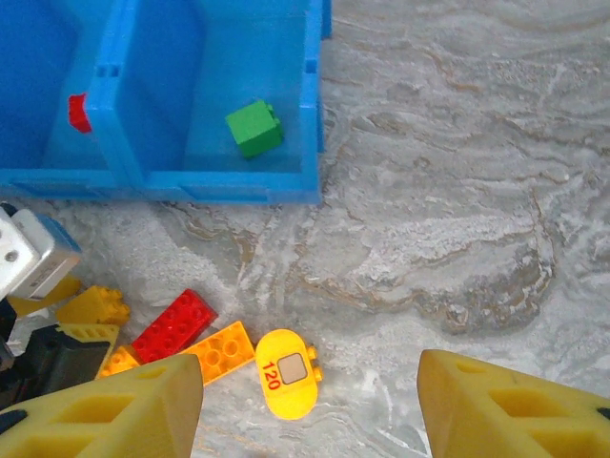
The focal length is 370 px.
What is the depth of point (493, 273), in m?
0.306
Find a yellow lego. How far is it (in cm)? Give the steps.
Position in the image: (289, 376)
Edge pixels: (280, 329), (300, 417)
Apparent size = √((300 − 280)² + (417 − 329)²) = 90 px
True size ≈ 6.2 cm
Distance from the camera = focal length × true size ÷ apparent size = 370 × 6.2 ÷ 90 = 25.5 cm
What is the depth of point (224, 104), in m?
0.377
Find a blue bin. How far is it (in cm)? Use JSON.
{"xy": [162, 67], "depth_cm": 32.0}
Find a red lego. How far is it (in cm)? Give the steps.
Position in the image: (189, 315)
Edge pixels: (159, 316), (188, 345)
Apparent size = √((188 − 159)² + (345 − 316)²) = 41 px
True size ≈ 3.4 cm
Distance from the camera = focal length × true size ÷ apparent size = 370 × 3.4 ÷ 41 = 30.7 cm
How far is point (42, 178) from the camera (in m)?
0.313
